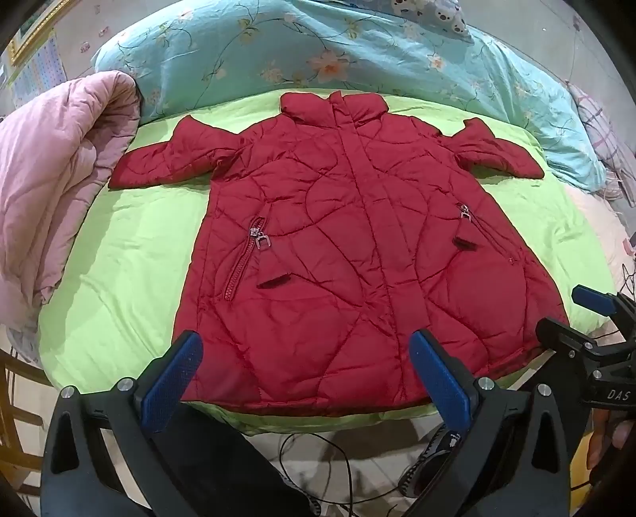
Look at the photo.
<question>how far apart the spot at pixel 462,395 and the floral duvet seen at 318,52</question>
<answer>As the crow flies, the spot at pixel 462,395 to the floral duvet seen at 318,52 is 68.4 cm.</answer>
<question>What's the camera depth reading for the puffer coat seen at 338,247?</question>
<answer>The puffer coat seen at 338,247 appears at a camera distance of 30.8 cm.</answer>
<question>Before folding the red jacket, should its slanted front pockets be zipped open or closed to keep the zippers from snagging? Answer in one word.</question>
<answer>Closed</answer>
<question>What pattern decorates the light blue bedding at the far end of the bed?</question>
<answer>It has a floral pattern with blossoms and thin stems.</answer>
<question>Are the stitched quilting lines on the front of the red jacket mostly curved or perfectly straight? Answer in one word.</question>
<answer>Curved</answer>
